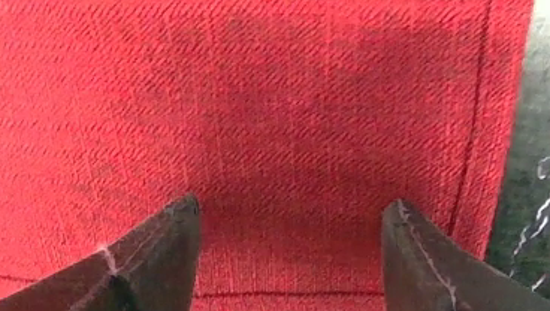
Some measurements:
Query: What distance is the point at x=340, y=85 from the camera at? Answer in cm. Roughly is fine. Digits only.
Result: 14
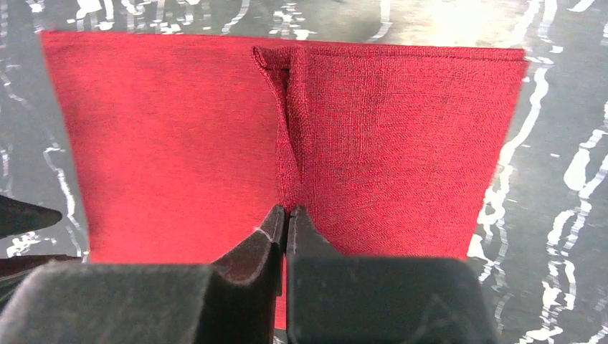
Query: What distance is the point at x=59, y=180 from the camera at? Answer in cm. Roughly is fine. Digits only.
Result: 28
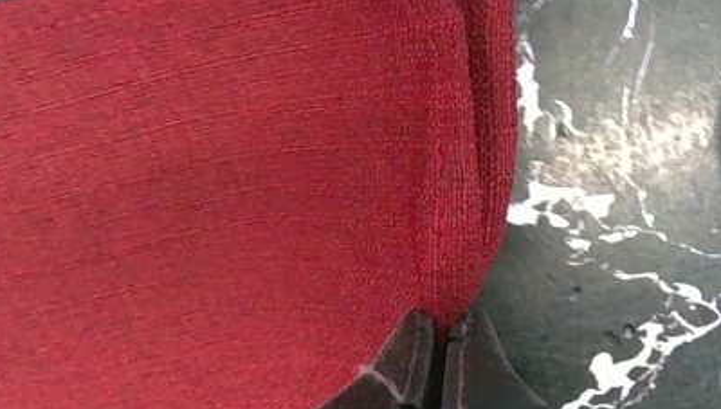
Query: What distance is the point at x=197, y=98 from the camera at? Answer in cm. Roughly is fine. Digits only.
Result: 17
